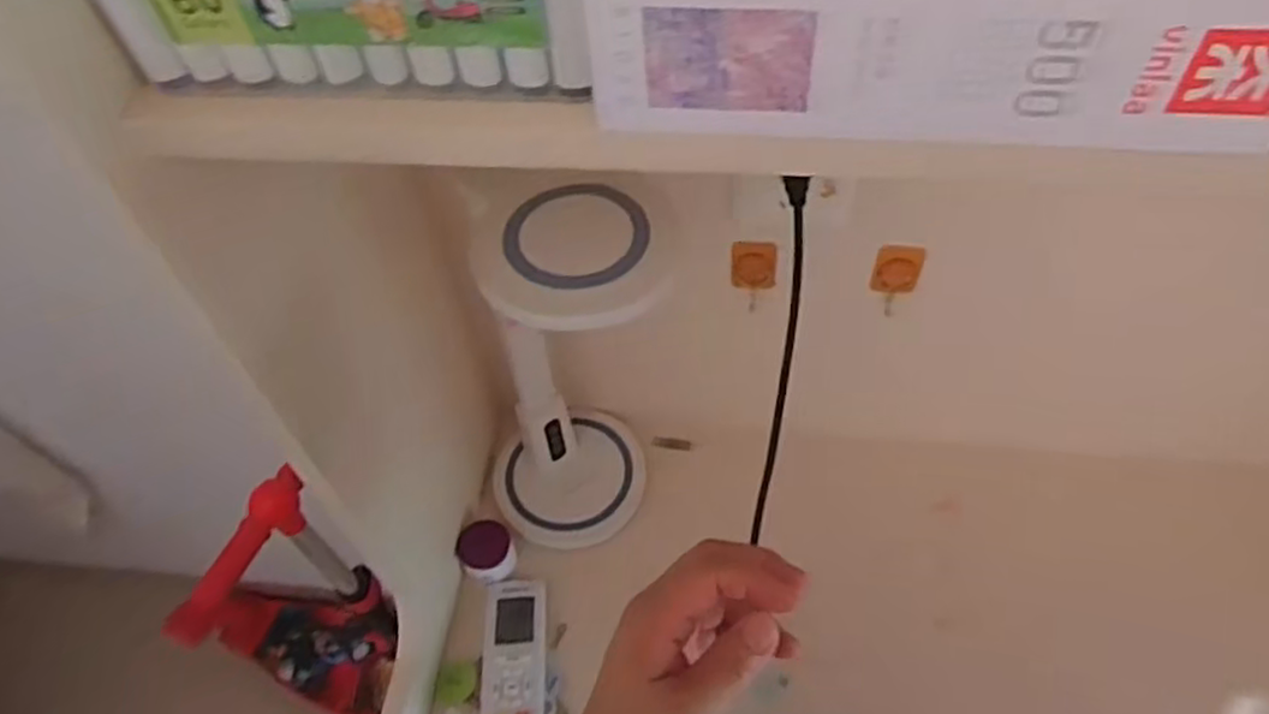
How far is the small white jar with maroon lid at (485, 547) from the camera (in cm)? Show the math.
Opposite edges: (486, 519), (486, 582)
Physical span ≈ 5.7 cm
Apparent span = 582 - 519 = 63 px
Focal length ≈ 850 px
Depth = focal length * physical span / apparent span = 850 * 5.7 / 63 = 76.9 cm
